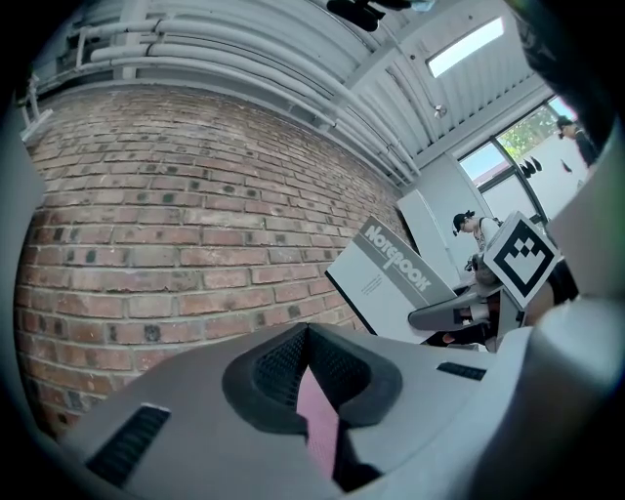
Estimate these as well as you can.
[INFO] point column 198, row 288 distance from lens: 12 in
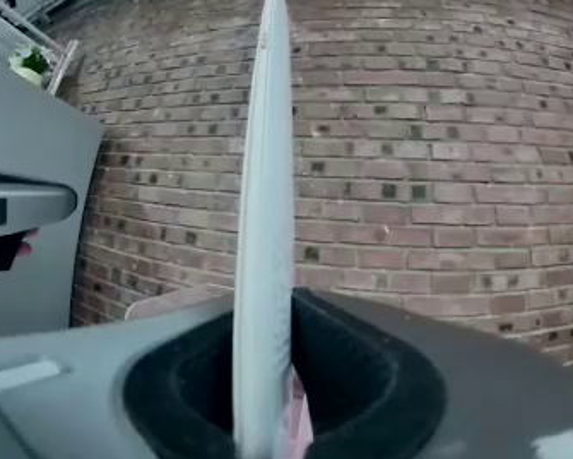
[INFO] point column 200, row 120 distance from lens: 31 in
